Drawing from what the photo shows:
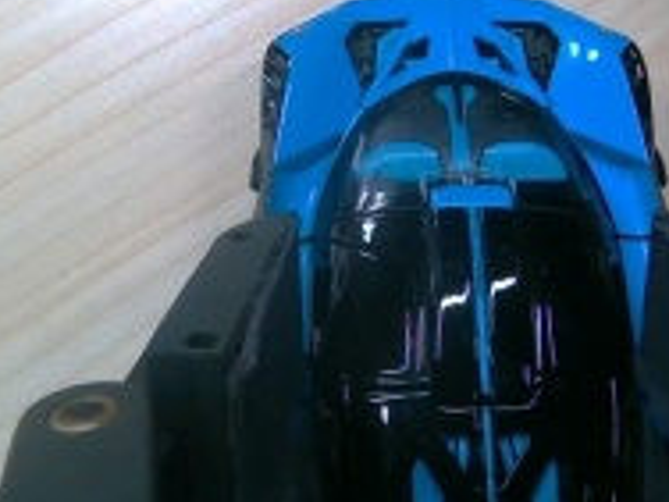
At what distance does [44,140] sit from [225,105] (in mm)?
36

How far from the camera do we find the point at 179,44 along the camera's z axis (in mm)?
168

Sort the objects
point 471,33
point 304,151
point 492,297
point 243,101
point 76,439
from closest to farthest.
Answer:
1. point 76,439
2. point 492,297
3. point 304,151
4. point 471,33
5. point 243,101

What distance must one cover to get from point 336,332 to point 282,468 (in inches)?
0.64

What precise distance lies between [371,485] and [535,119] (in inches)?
2.41

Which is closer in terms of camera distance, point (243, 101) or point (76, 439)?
point (76, 439)

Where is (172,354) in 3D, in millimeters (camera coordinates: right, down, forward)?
(-14, 9, 70)

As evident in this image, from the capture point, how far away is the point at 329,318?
0.093 m

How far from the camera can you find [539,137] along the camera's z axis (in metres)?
0.108

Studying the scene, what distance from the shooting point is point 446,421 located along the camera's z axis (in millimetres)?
82

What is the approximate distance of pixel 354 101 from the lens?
0.394 feet

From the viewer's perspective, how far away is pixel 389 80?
0.409 ft

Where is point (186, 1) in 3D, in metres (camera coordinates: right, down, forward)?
(-0.032, -0.055, 0.173)

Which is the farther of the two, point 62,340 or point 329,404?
point 62,340

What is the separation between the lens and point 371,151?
0.106 m

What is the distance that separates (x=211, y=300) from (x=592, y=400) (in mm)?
42

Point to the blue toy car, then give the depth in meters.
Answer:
(457,318), 0.086 meters

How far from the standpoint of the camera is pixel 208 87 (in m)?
0.163
